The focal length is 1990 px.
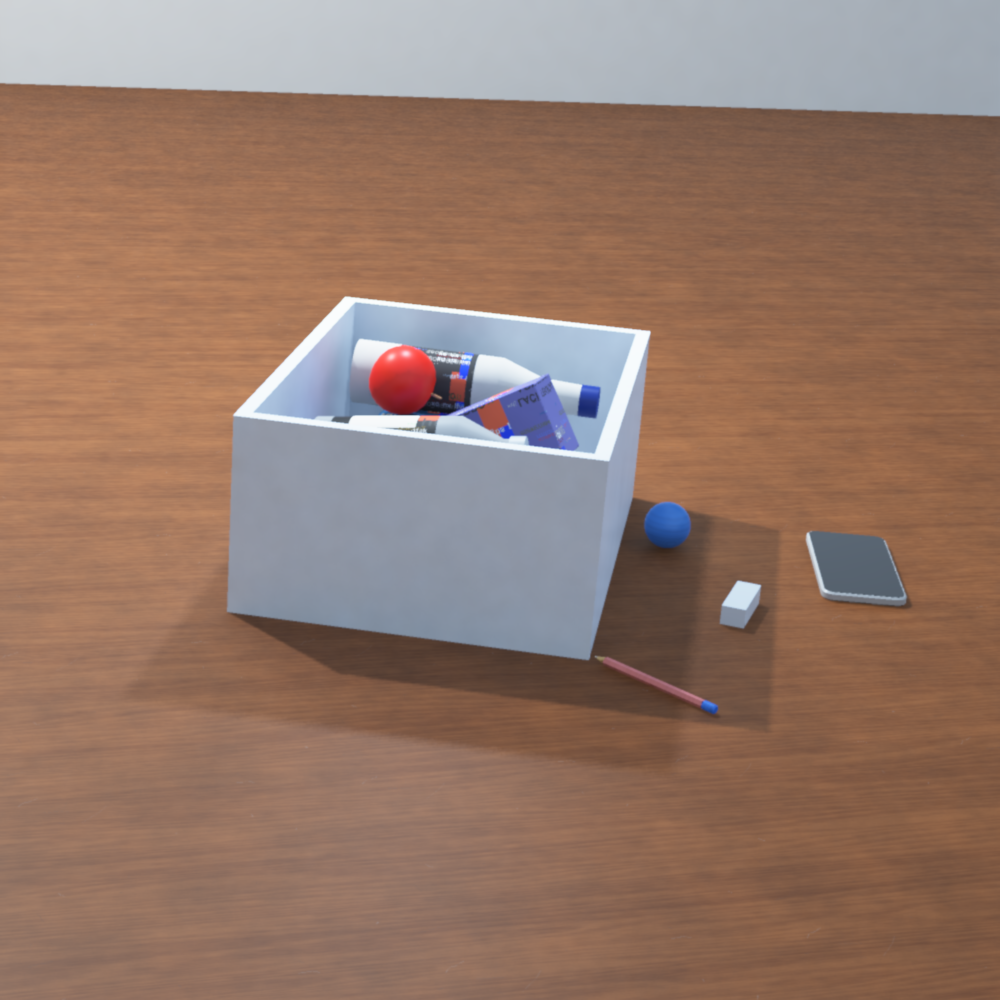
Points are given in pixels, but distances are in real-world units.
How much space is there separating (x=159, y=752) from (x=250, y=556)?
25.7 cm

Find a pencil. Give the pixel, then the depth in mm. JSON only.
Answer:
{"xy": [658, 684], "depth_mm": 1557}

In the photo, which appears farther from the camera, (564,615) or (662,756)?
(564,615)

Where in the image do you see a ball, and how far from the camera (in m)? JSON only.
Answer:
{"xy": [667, 525], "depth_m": 1.826}

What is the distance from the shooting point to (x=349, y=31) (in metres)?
4.16

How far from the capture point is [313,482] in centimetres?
158.8

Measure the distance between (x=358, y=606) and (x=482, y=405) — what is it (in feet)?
0.73

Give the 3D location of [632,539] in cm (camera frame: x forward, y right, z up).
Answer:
(186.6, 12.4, -3.7)

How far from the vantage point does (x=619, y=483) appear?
172.4 centimetres

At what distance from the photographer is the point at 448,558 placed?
1.59m

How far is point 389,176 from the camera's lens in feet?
11.19

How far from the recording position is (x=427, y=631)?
161.7cm

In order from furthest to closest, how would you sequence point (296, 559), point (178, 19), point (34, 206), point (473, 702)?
point (178, 19) > point (34, 206) > point (296, 559) > point (473, 702)

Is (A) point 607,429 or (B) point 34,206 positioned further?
(B) point 34,206

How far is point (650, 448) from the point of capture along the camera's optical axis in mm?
2126

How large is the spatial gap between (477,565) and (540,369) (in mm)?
392

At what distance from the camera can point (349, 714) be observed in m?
1.48

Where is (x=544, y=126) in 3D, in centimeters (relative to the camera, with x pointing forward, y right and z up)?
(401.8, 9.0, 75.3)

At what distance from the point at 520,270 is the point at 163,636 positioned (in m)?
1.36
